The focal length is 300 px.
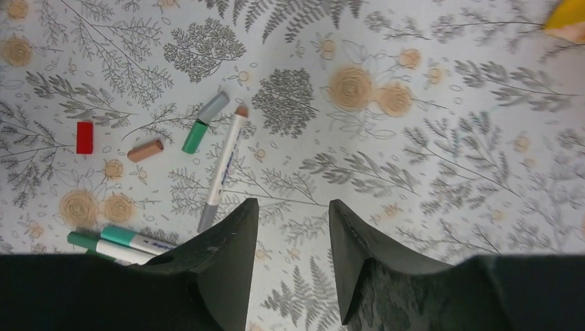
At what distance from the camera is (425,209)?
0.275 metres

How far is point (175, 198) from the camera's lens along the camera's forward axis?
28.7 cm

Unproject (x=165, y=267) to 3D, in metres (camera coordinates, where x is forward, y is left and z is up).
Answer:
(0.066, 0.029, -0.022)

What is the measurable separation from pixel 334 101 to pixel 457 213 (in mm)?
153

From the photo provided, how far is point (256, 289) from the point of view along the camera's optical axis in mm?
291

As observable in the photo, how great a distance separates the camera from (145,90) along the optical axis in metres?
0.279

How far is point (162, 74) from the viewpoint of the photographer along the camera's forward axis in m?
0.277

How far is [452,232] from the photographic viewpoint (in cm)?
27.6

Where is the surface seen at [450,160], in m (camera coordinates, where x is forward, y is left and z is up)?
(0.270, -0.141, 0.008)

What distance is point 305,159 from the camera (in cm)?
27.7

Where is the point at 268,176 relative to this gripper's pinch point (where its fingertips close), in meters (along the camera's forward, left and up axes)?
(0.131, 0.025, 0.011)

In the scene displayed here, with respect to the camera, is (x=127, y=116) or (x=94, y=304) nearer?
(x=94, y=304)

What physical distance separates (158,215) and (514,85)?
35.0cm

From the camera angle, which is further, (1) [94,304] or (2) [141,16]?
(2) [141,16]

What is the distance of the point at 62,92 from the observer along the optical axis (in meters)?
0.283

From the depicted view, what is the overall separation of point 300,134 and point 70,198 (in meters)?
0.237

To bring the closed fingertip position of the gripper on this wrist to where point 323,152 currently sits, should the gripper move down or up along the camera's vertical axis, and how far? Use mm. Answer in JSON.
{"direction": "up", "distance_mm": 33}

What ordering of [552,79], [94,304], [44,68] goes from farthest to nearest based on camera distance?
1. [44,68]
2. [552,79]
3. [94,304]

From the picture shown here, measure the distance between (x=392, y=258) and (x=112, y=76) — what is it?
0.304m

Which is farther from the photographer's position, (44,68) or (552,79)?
(44,68)

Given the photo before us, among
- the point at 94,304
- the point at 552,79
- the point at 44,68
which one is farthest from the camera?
the point at 44,68

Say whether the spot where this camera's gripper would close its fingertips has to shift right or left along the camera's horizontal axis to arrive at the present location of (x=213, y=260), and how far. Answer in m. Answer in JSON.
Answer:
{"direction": "left", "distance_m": 0.019}

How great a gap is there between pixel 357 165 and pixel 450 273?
23.9 cm

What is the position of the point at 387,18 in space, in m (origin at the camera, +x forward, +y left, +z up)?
(0.262, -0.081, 0.133)

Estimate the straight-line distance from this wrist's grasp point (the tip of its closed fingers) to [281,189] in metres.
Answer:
0.132

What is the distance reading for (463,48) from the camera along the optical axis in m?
0.261

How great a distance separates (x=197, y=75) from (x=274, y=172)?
0.115 m
